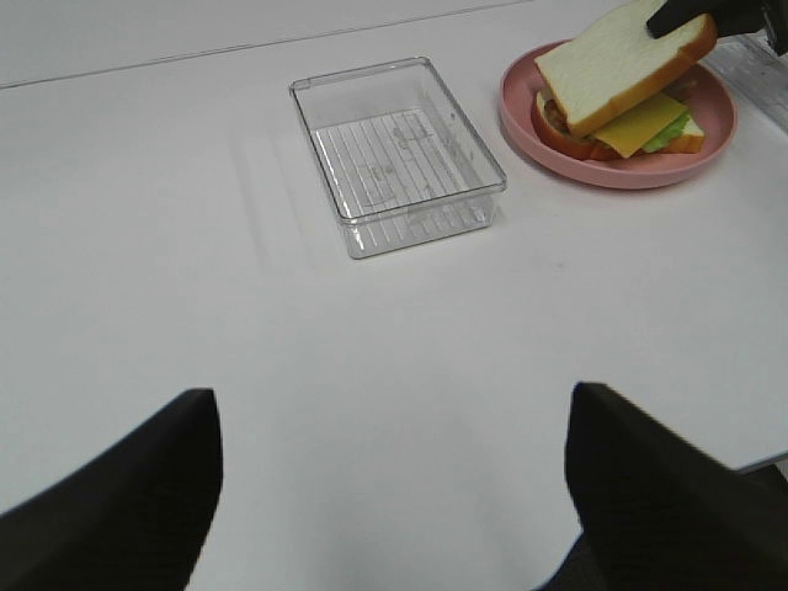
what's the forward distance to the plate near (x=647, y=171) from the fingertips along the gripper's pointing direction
389 mm
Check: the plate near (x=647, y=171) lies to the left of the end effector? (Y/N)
N
